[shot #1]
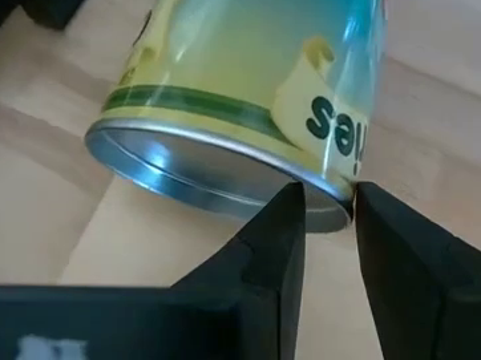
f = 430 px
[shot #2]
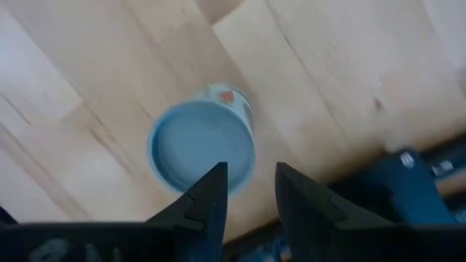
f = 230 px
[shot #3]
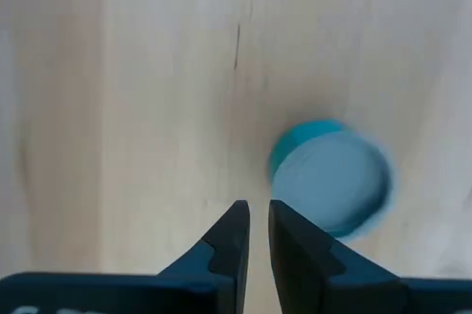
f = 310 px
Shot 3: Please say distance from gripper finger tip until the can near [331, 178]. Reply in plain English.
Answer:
The can near [331, 178] is located 3.1 inches from the end effector's fingertips.
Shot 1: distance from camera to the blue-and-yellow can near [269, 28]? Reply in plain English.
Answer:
The distance between the camera and the blue-and-yellow can near [269, 28] comes out to 3.9 inches.
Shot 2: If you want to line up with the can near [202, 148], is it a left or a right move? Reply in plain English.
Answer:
For alignment with the can near [202, 148], the direction of travel is left.
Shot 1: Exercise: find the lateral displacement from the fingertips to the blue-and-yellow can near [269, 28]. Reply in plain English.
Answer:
The lateral offset of the blue-and-yellow can near [269, 28] from the gripper fingertips is 0.5 inches to the left.
